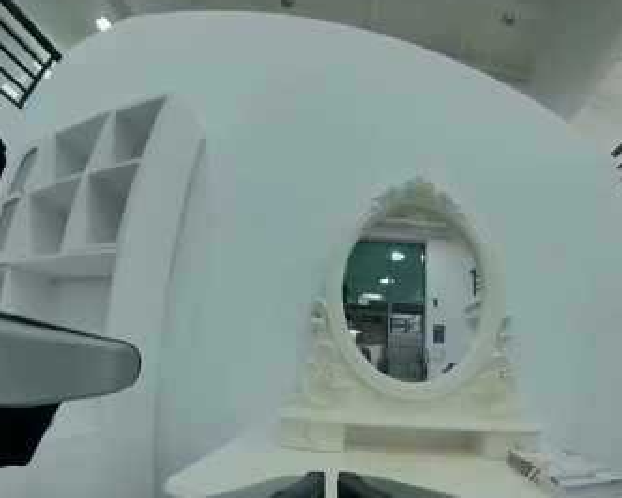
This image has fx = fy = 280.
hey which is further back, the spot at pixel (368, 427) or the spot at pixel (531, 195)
spot at pixel (531, 195)
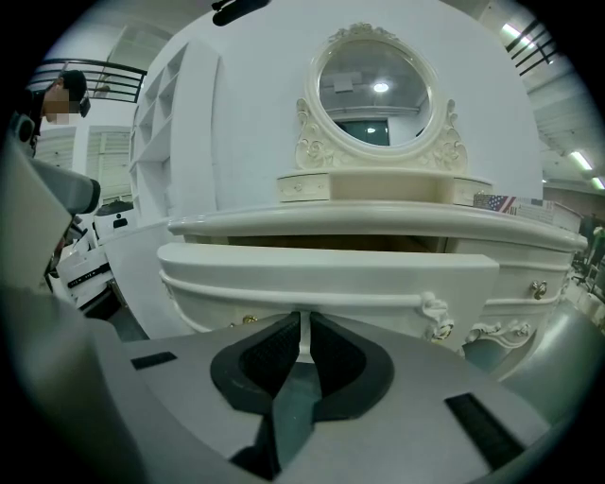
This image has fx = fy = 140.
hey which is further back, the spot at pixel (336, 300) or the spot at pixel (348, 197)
spot at pixel (348, 197)
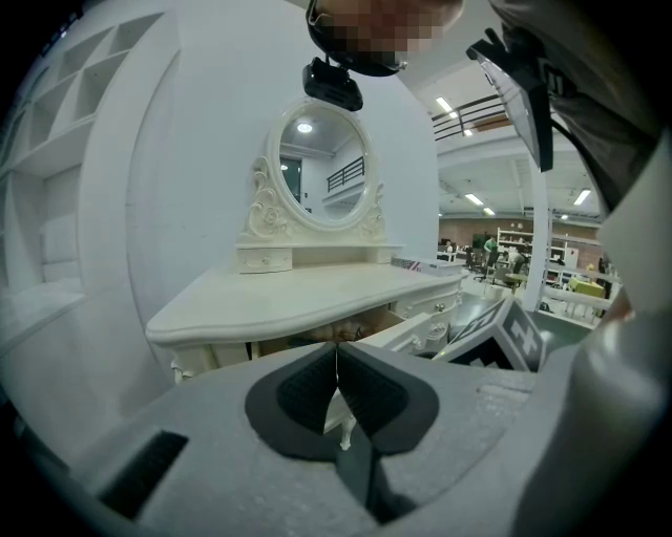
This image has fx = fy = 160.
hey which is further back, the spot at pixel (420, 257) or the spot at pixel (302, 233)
spot at pixel (420, 257)
